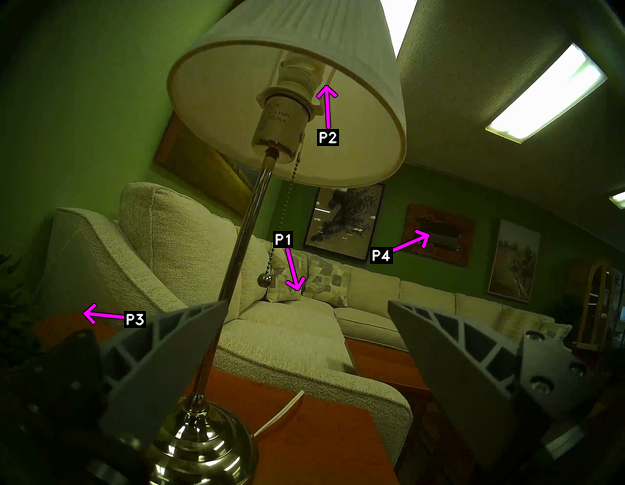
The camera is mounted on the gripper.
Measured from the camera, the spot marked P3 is 40.6 cm away.
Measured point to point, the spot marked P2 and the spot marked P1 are 184.7 cm apart.
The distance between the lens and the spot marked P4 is 284.5 cm.
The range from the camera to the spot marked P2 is 23.1 cm.
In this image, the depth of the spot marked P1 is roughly 198.7 cm.
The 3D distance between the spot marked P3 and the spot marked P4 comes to 311.3 cm.
